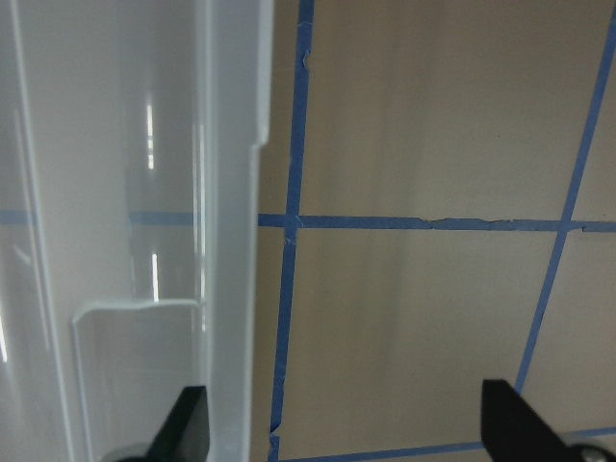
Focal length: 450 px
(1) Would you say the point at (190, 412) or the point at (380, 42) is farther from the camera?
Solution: The point at (380, 42) sits farther back.
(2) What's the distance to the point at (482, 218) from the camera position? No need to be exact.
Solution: 366 millimeters, roughly.
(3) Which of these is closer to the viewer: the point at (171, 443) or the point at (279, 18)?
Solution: Looks like the point at (171, 443).
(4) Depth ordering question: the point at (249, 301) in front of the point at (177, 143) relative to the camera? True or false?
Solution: False
